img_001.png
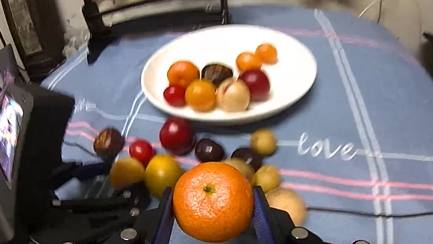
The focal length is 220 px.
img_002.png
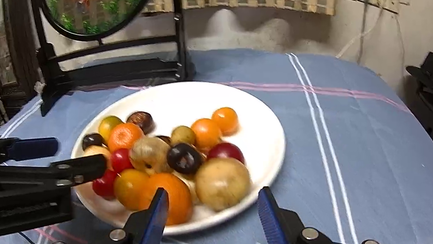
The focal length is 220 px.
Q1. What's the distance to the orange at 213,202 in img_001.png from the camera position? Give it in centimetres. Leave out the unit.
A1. 9.7

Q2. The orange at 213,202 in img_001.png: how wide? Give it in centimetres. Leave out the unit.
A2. 4.0

